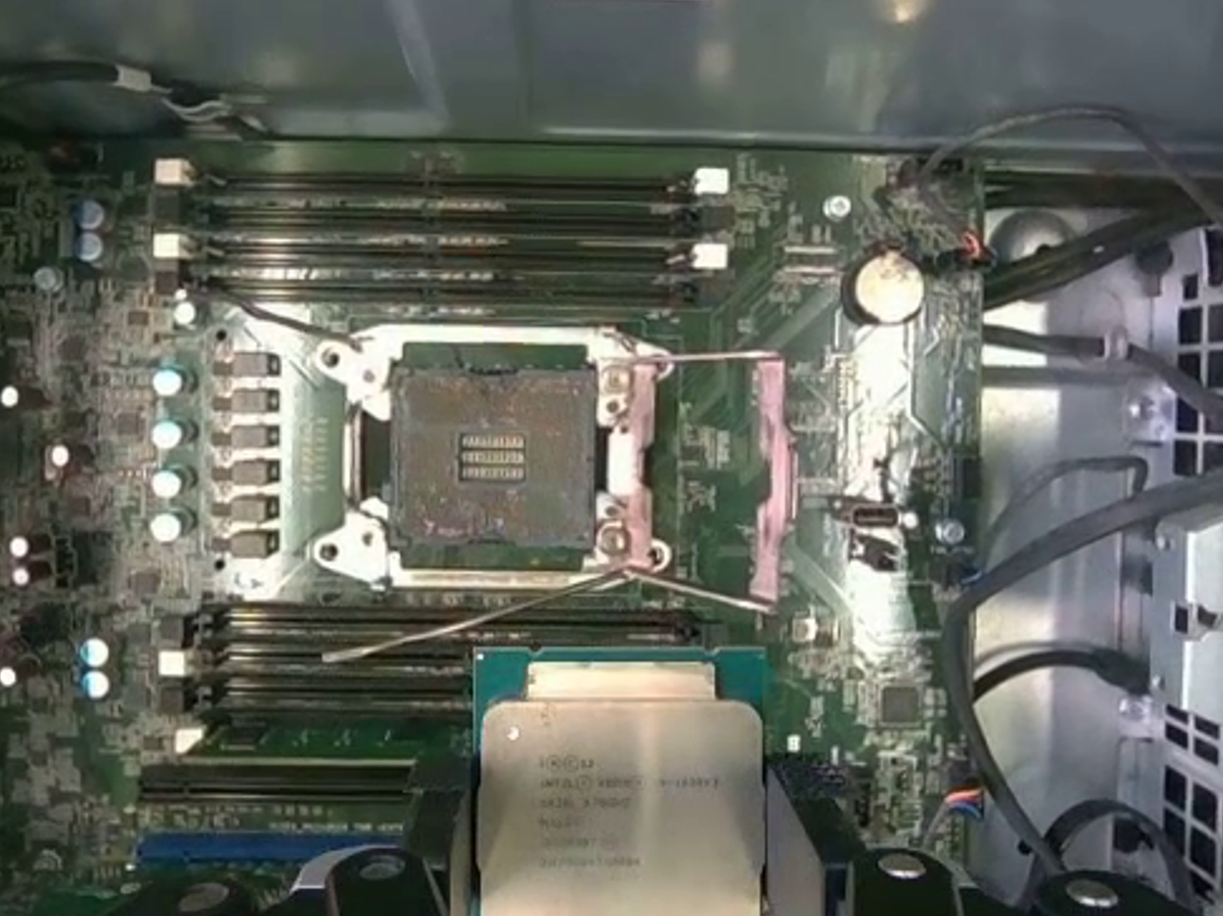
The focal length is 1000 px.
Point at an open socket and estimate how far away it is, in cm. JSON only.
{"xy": [497, 464], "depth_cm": 29.0}
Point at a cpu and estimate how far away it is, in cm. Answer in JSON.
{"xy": [625, 839], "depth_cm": 14.6}
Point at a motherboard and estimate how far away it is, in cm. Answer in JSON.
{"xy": [84, 549], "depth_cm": 29.0}
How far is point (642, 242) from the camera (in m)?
0.290
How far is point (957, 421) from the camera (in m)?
0.296
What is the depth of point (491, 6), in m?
0.196
